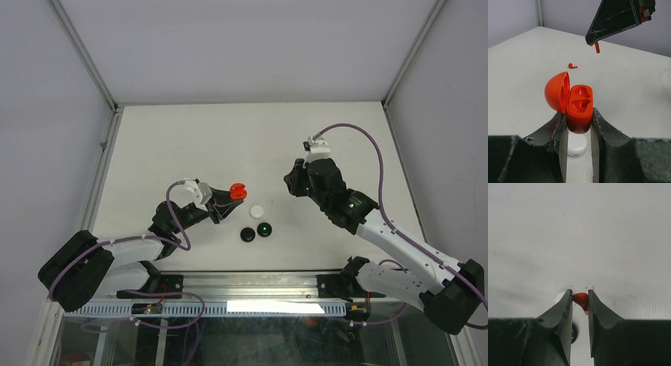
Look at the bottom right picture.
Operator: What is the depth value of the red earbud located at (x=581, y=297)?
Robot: 5.8 inches.
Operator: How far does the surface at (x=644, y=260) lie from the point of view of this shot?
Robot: 12.3 inches.
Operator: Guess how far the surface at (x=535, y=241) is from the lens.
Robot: 16.1 inches.
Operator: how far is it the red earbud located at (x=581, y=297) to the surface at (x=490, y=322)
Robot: 4.6 inches.
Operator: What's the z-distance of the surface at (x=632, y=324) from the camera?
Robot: 1.3 inches.
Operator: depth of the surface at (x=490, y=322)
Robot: 1.4 inches.
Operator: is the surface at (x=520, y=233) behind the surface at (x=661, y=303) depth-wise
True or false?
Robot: True.
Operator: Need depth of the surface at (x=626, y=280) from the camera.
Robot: 12.4 inches.
